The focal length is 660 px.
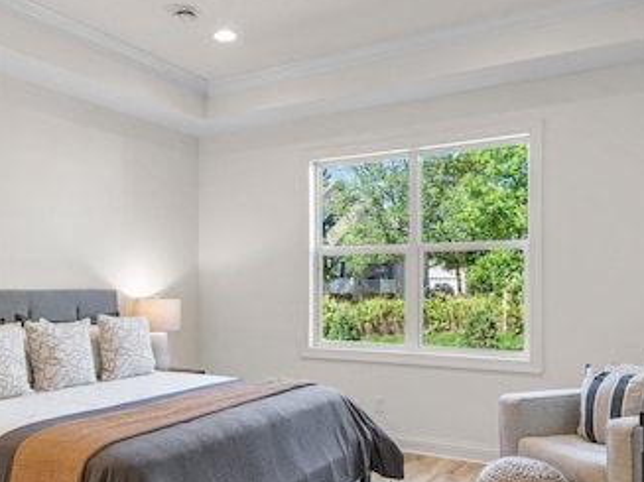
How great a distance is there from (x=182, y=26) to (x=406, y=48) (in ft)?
4.68

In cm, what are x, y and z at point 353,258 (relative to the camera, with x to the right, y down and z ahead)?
(23, 15, 508)

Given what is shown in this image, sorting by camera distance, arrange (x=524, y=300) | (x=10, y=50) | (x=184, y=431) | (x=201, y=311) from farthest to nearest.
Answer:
(x=201, y=311) → (x=524, y=300) → (x=10, y=50) → (x=184, y=431)

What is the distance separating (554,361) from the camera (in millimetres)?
4205

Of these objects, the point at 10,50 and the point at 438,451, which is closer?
the point at 10,50

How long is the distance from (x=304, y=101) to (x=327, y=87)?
0.19 m

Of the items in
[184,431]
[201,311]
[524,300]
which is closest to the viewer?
[184,431]

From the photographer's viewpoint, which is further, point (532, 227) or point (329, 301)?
point (329, 301)

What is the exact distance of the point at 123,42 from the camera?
4.33 m

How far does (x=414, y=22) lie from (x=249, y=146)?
1.83 metres

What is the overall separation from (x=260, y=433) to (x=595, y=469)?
151 cm

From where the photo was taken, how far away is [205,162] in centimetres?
566

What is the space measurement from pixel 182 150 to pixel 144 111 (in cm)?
71

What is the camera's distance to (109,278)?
476 centimetres

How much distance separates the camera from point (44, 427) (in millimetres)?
2428

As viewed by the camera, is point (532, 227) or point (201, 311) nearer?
point (532, 227)

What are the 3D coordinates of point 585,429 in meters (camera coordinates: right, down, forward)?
(1.33, 0.96, 3.33)

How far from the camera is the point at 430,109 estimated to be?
4.70m

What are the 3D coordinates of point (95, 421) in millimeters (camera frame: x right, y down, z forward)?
(-916, 731, 2537)

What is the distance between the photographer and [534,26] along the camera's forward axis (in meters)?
4.06

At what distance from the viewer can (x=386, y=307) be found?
16.1 feet

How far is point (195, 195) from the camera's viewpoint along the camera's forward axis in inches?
222

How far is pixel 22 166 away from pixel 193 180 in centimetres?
169
